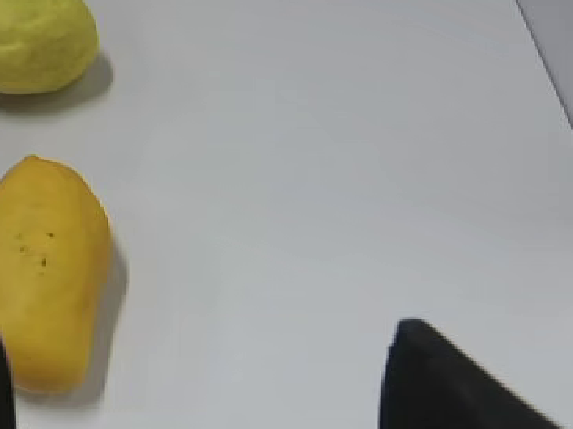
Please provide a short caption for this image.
Yellow fruit-like objects on a pale surface

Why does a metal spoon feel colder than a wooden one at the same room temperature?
Metal conducts heat away from the skin more quickly than wood does.

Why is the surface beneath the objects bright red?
It is not red; it is pale grey or white.

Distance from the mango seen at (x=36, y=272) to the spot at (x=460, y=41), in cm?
around 33.4 centimeters

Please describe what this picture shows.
Two yellowish, fruit-like objects rest on a plain pale surface, with dark gripper parts visible at the lower edges of the frame.

